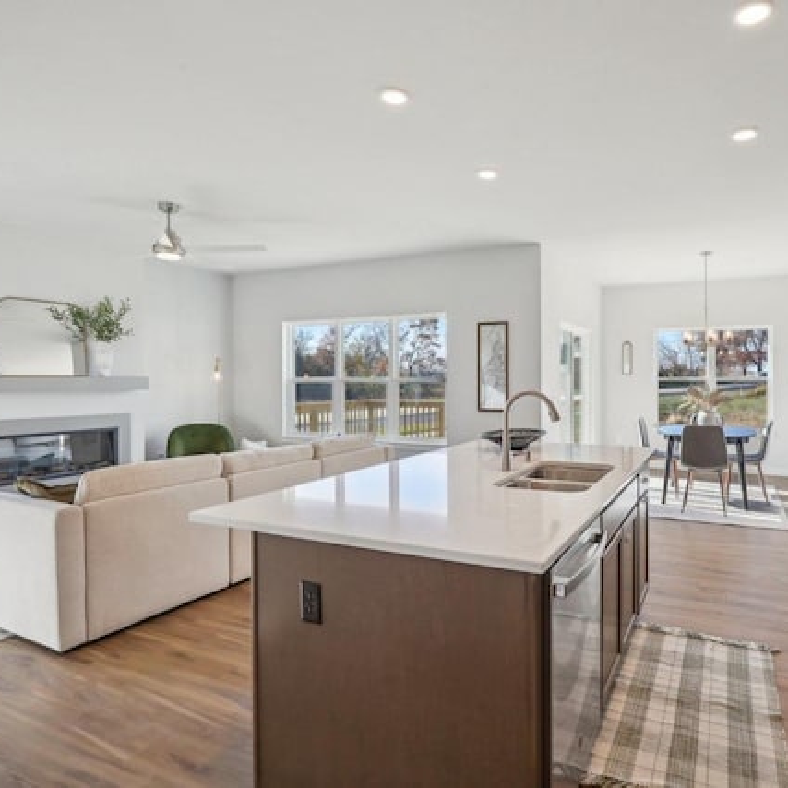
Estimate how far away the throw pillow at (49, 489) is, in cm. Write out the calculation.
Edges: (13, 485), (76, 491)
Physical span: about 31.8 cm
Span in the image = sqrt((76 - 13)^2 + (491 - 485)^2) = 63 px
Focal length: about 590 px
Distance from the camera = focal length * physical span / span in the image = 590 * 31.8 / 63 = 297.8 cm
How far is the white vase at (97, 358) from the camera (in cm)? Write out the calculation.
Edges: (99, 341), (99, 377)
Physical span: about 33.8 cm
Span in the image = 377 - 341 = 36 px
Distance from the camera = focal length * physical span / span in the image = 590 * 33.8 / 36 = 553.9 cm
